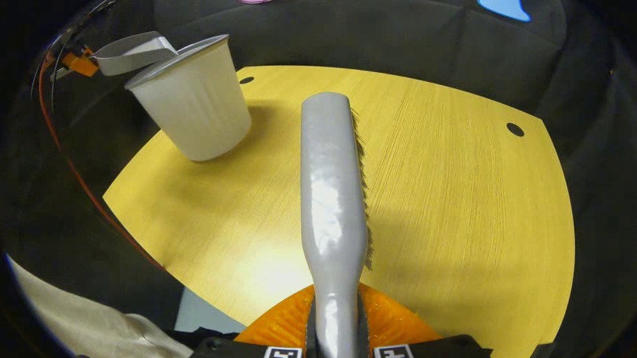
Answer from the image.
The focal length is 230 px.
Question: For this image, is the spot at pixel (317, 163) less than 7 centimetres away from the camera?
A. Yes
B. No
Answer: B.

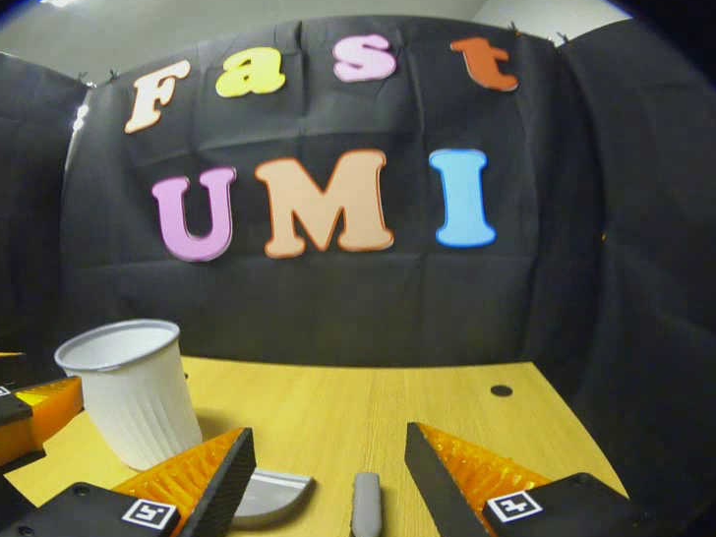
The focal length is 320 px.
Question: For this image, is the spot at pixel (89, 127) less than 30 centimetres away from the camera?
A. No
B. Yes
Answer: A.

